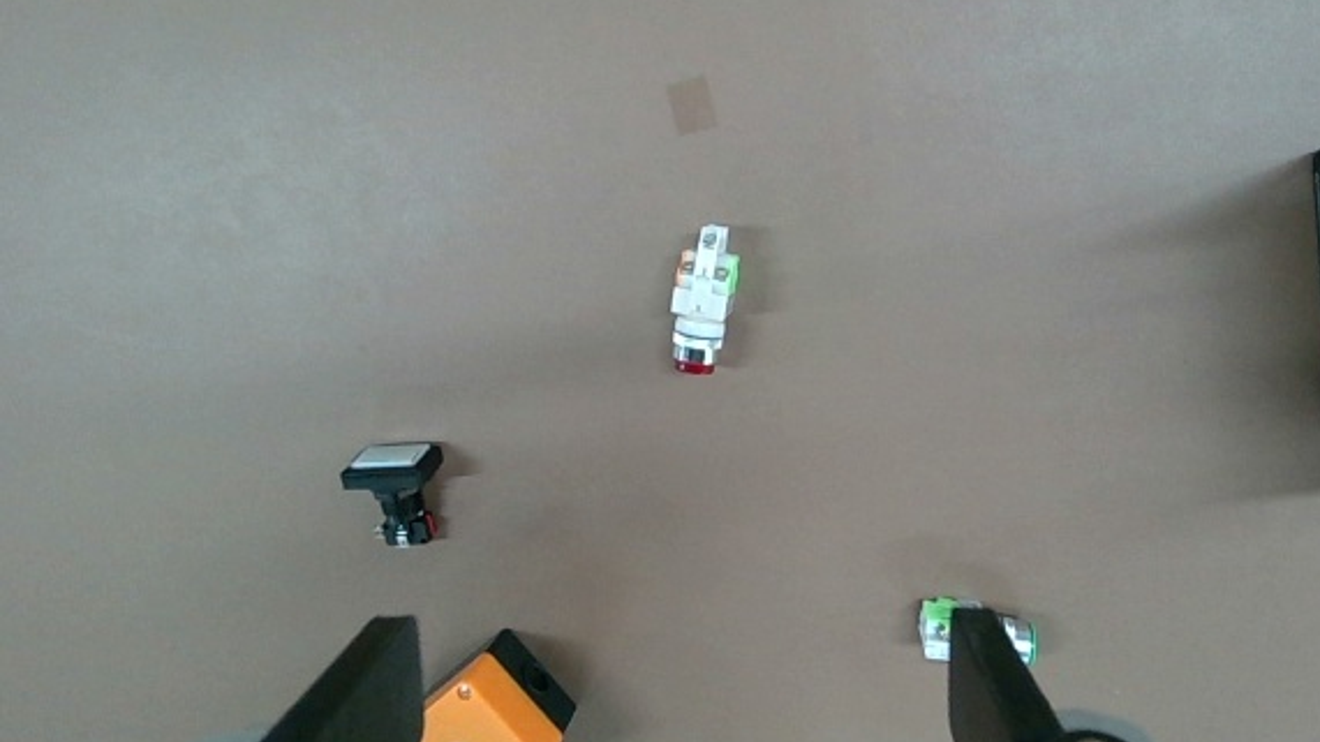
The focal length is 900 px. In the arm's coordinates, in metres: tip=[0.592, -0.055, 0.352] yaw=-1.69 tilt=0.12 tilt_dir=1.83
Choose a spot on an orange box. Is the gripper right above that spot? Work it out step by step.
Orange box: at (486, 736)
Going straight down, the gripper lands at: (801, 317)
Error right in the picture ≈ -0.179 m
Error up in the picture ≈ -0.232 m
Picture right, in the arm's axes = (cos(yaw), sin(yaw)) = (cos(-1.69), sin(-1.69)) = (-0.119, -0.993)
Picture up, in the arm's axes = (-sin(yaw), cos(yaw)) = (0.993, -0.119)
Move = error right * picture right + error up * picture up = -0.179 * (-0.119, -0.993) + (-0.232) * (0.993, -0.119) = (-0.209, 0.205) m
New position = tip + move = (0.592, -0.055) + (-0.209, 0.205) = (0.383, 0.150) m
Length of the move = sqrt((-0.209)^2 + 0.205^2) = 0.293 m
Lined up (within 0.02 m)? 0.293 >= 0.02, so no
